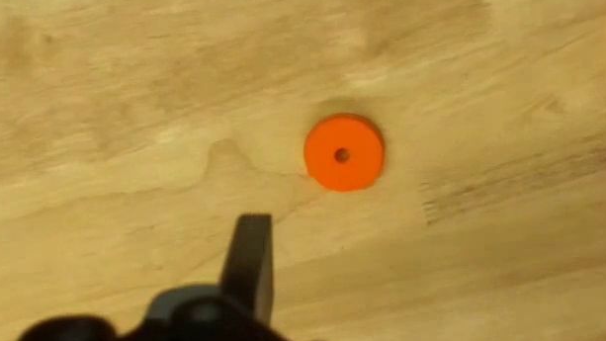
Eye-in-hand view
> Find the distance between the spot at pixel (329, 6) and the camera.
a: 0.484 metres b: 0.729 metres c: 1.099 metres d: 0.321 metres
d
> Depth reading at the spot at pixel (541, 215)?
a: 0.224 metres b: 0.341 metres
b
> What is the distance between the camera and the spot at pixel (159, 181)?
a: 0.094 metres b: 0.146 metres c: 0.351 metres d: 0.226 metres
c
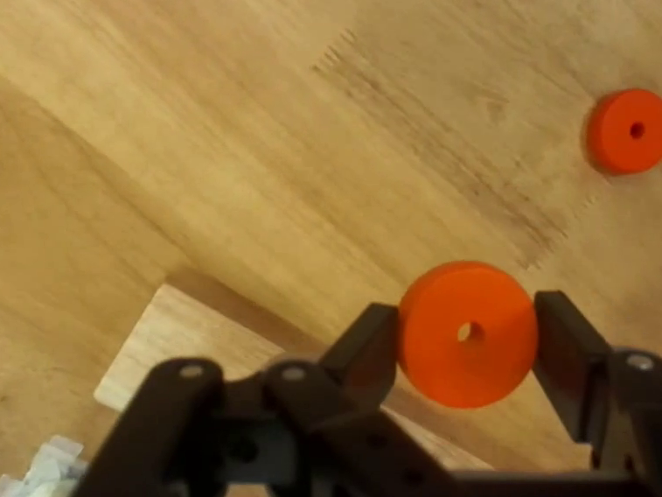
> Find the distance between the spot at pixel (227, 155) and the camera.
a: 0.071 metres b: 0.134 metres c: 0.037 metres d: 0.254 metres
d
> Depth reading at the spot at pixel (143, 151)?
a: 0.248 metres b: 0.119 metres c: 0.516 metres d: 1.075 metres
a
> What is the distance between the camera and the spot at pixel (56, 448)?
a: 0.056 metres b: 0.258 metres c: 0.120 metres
b
